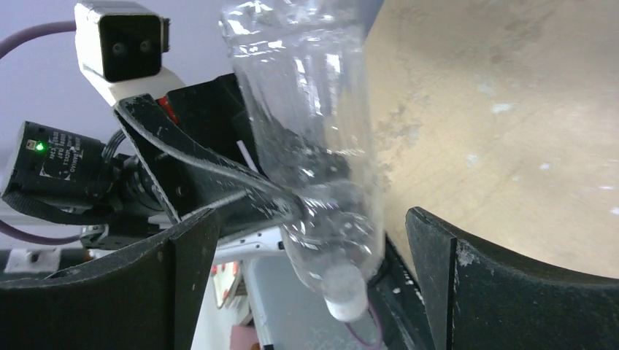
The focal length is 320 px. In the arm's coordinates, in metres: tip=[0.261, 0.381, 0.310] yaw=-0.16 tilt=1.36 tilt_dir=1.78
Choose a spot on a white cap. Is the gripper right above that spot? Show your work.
White cap: pixel (344, 288)
Going straight down, the gripper lands at: (585, 234)
Error right in the picture ≈ -0.030 m
Error up in the picture ≈ -0.038 m
Picture right, in the arm's axes = (cos(yaw), sin(yaw)) = (cos(-0.16), sin(-0.16)) = (0.987, -0.159)
Picture up, in the arm's axes = (-sin(yaw), cos(yaw)) = (0.159, 0.987)
Move = error right · picture right + error up · picture up = -0.030 · (0.987, -0.159) + (-0.038) · (0.159, 0.987) = (-0.036, -0.033) m
Goal = tip + move = (0.261, 0.381) + (-0.036, -0.033) = (0.225, 0.348) m
Length of the move = √((-0.036)² + (-0.033)²) = 0.049 m
Lined up (within 0.02 m)? 0.049 ≥ 0.02, so no
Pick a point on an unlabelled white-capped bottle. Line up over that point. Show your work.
Unlabelled white-capped bottle: pixel (293, 38)
Going straight down, the gripper lands at: (585, 234)
Error right in the picture ≈ 0.018 m (measured parallel to the ground, though from here the point appears left of the landing spot)
Error up in the picture ≈ 0.075 m
Picture right, in the arm's axes = (cos(yaw), sin(yaw)) = (cos(-0.16), sin(-0.16)) = (0.987, -0.159)
Picture up, in the arm's axes = (-sin(yaw), cos(yaw)) = (0.159, 0.987)
Move = error right · picture right + error up · picture up = 0.018 · (0.987, -0.159) + 0.075 · (0.159, 0.987) = (0.030, 0.071) m
Goal = tip + move = (0.261, 0.381) + (0.030, 0.071) = (0.291, 0.452) m
Length of the move = √(0.030² + 0.071²) = 0.077 m
Lined up already (within 0.02 m)? 0.077 ≥ 0.02, so no
